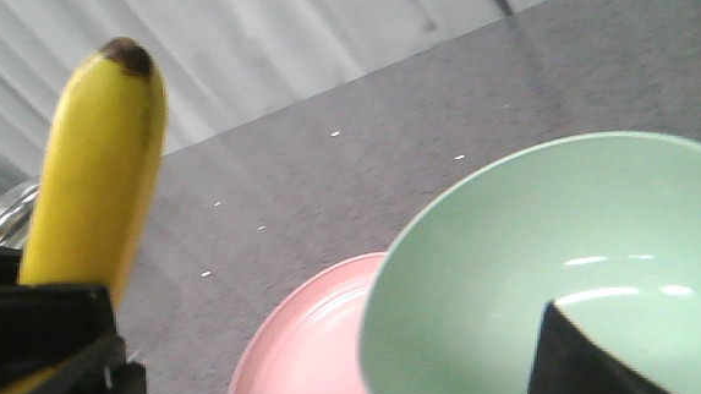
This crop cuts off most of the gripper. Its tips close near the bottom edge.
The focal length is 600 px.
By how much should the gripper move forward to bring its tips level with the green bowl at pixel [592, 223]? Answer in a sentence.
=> The green bowl lies ahead of the gripper tips, along the gripper axis, by 8.9 inches.
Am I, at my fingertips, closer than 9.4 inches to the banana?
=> yes
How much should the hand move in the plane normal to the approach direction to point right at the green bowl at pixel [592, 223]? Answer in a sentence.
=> It's 5.9 inches to the right and 2.3 inches down in the gripper's frame.
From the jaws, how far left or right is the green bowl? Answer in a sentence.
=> The left-right offset of the green bowl with respect to the end effector is 5.9 inches to the right.
